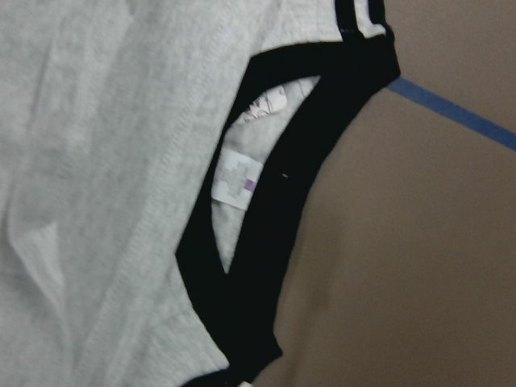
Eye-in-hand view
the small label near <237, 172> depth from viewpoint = 7.4in
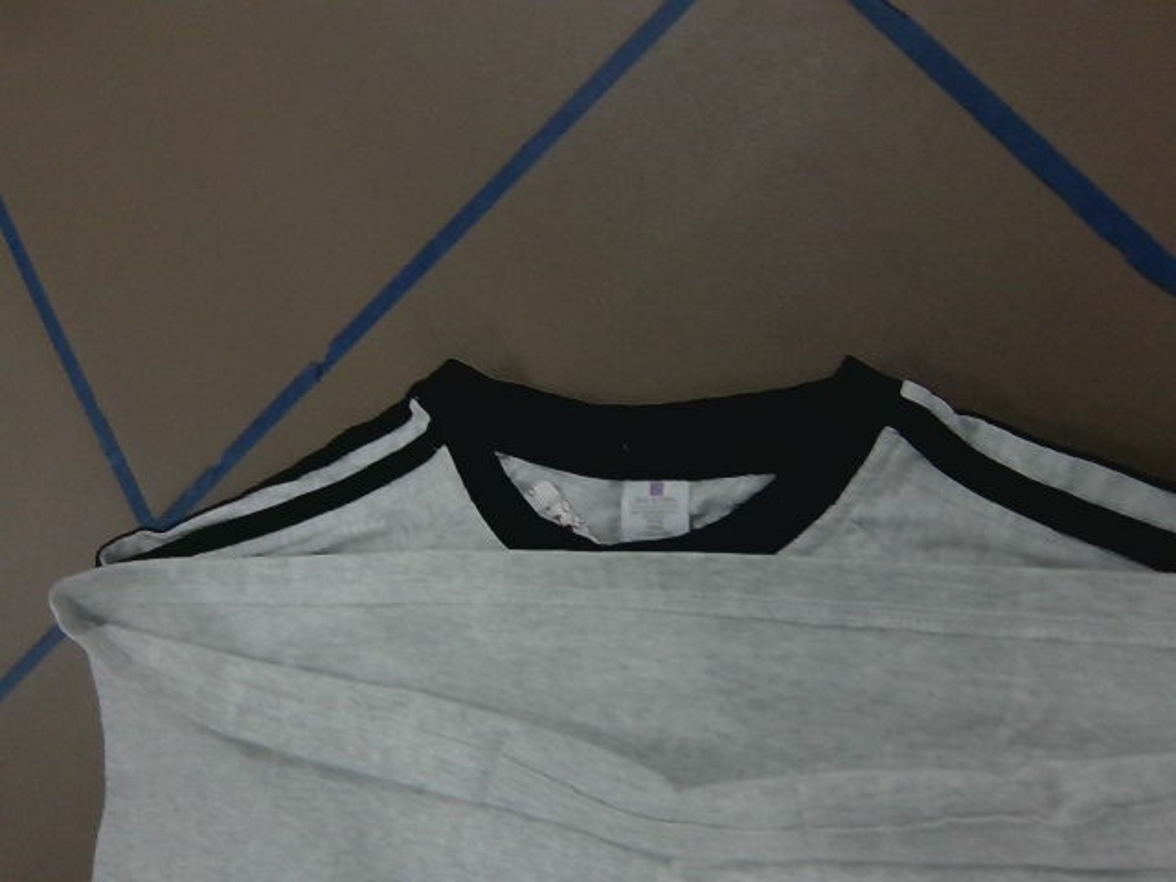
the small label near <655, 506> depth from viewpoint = 12.3in
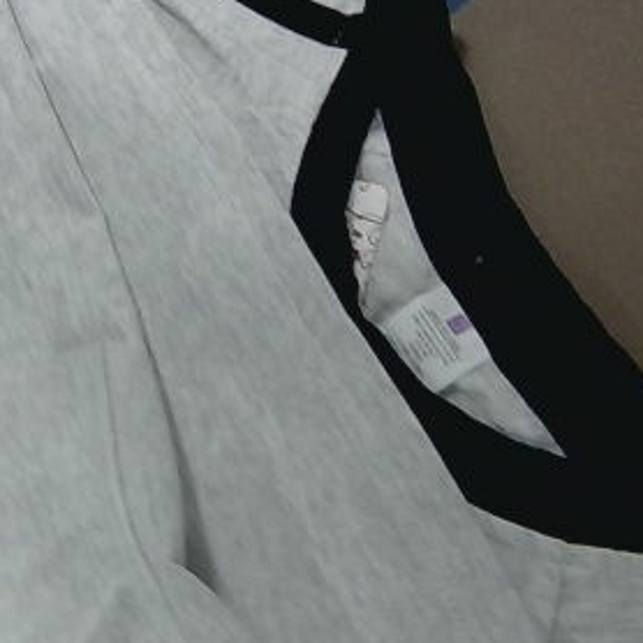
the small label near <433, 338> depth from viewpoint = 12.0in
